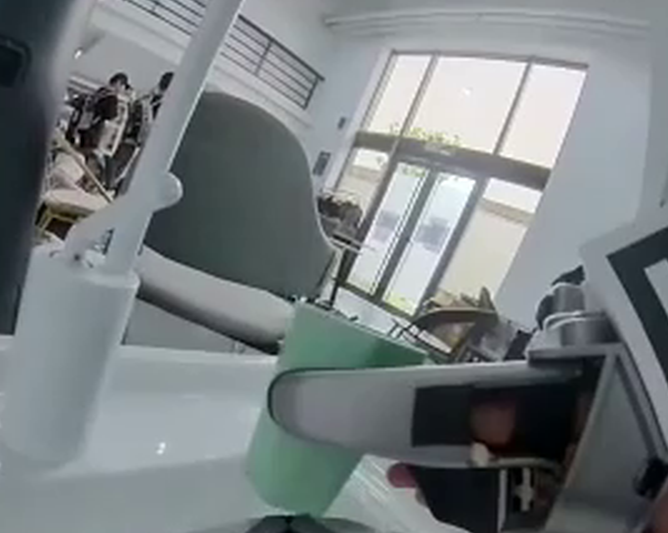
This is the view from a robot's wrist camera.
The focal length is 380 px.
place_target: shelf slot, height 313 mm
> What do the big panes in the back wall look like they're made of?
They look like glass.
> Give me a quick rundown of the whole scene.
A gripper is at a green cup on a glossy white table, with a white cylindrical object standing to the left. Behind it are a grey rounded chair and a tall window with glass doors. The room is bright and white-walled, with a railing up high and some clutter in the background.
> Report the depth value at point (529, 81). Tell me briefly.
Depth: 4.7 m.
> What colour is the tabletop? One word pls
White
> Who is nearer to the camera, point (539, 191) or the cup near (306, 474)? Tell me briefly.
It looks like the cup near (306, 474) is nearer.
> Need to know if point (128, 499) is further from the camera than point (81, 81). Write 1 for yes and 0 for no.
0
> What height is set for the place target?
The place target height is set to 313 mm.
